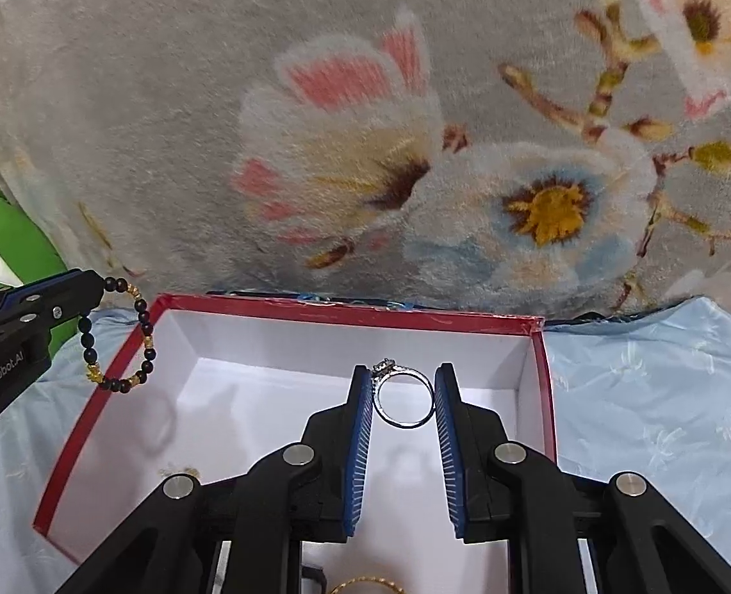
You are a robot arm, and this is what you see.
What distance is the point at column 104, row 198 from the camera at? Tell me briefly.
Approximately 35.6 centimeters.
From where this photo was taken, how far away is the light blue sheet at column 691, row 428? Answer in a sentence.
I'd estimate 24.7 centimeters.
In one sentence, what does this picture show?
It shows a ring between my gripper's fingers over a red-rimmed white box, with a beaded bracelet hanging from another gripper at the left.
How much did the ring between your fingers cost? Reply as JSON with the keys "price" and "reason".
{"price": null, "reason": "The price of the ring can't be told from the photo."}
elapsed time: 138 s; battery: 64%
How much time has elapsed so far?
138 seconds
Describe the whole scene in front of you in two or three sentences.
A silver-coloured ring with a stone is between my two black and blue gripper fingers, above an open white box with a red rim. At the left, another black gripper has a bracelet of dark and gold beads hanging from it. Behind the box is a grey fabric with large flowers, and light blue cloth lies on both sides.
